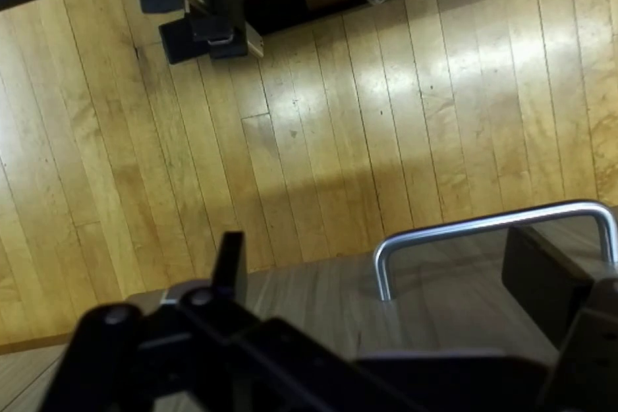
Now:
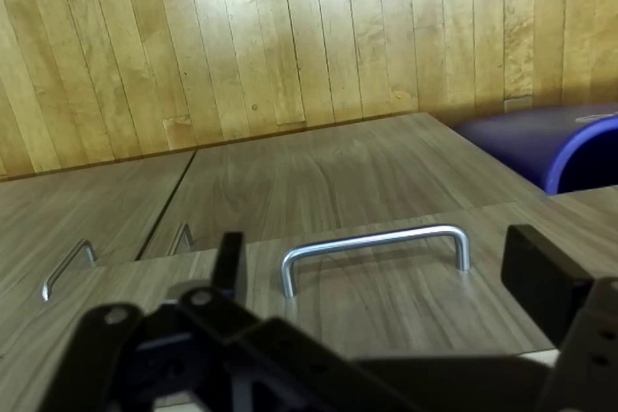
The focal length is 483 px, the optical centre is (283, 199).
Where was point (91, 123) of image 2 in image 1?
[183, 275]
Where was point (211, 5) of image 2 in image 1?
[297, 165]
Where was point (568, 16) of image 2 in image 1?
out of view
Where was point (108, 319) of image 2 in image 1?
on the gripper
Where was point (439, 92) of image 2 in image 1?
hidden
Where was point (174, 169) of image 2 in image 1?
hidden
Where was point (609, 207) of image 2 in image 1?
out of view
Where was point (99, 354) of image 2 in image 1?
on the gripper
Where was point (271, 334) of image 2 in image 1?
on the gripper
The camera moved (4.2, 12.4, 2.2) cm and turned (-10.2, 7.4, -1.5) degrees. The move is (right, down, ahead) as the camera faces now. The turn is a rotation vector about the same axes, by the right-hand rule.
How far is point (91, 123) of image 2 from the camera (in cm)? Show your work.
Match in image 1: (183, 275)
Lens distortion: small
With the camera's turn undone = (183, 275) rotated by (10.2, -7.4, 1.5) degrees = (116, 186)
Disparity in y = 186 - 123 = 63 px
Pixels from centre = 186 - 199 = -13 px
Depth = (focal length × move down - pixels from centre × move ahead) / disparity = (483 × 12.4 - (-13) × 2.2) / 63 = (5989.2 - (-28.6)) / 63 = 6017.8 / 63 = 95.5 cm
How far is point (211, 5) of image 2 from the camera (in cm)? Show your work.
Match in image 1: (297, 165)
Lens distortion: small
With the camera's turn undone = (297, 165) rotated by (10.2, -7.4, 1.5) degrees = (236, 76)
Disparity in y = 76 - 5 = 71 px
Pixels from centre = 76 - 199 = -123 px
Depth = (focal length × move down - pixels from centre × move ahead) / disparity = (483 × 12.4 - (-123) × 2.2) / 71 = (5989.2 - (-270.6)) / 71 = 6259.8 / 71 = 88.2 cm
